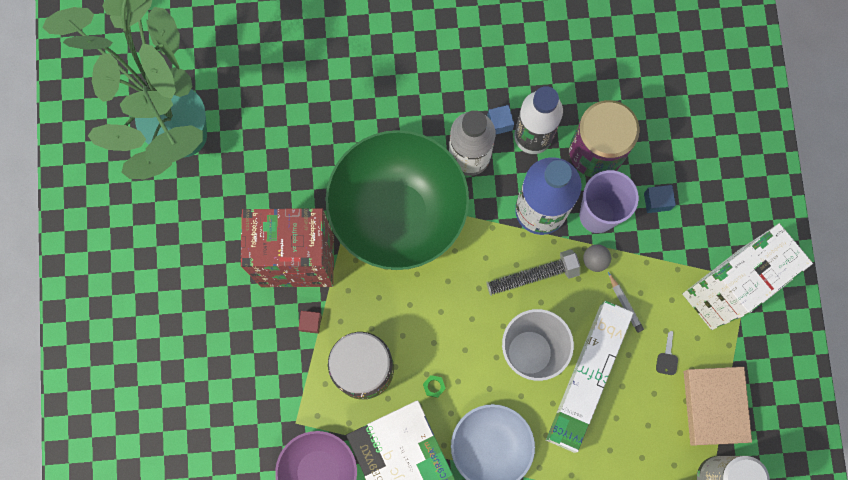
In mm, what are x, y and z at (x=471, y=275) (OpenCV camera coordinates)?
(62, 46, 1444)

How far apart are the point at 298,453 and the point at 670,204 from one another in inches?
22.51

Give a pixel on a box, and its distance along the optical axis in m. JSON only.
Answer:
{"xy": [287, 247], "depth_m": 1.283}

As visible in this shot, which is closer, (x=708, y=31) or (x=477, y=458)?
(x=477, y=458)

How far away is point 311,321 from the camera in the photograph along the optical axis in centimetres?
140.8

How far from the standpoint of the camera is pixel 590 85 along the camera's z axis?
58.84 inches

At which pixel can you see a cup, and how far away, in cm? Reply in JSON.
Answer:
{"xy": [607, 201], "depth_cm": 145.4}

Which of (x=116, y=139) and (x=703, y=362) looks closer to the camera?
(x=116, y=139)

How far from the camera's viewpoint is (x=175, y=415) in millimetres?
1410

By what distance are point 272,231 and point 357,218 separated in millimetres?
184

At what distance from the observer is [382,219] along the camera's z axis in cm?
145.4

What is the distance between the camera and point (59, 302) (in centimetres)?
143.8

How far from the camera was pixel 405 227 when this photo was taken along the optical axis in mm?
1452

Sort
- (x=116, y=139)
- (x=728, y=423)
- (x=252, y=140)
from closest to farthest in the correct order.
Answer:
1. (x=116, y=139)
2. (x=728, y=423)
3. (x=252, y=140)

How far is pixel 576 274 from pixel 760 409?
28.9 cm

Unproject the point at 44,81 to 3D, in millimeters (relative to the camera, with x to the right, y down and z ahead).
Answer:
(-512, -214, 1496)

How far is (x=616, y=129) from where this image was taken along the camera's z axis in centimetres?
136.8

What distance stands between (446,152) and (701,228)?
0.354m

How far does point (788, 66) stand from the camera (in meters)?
2.388
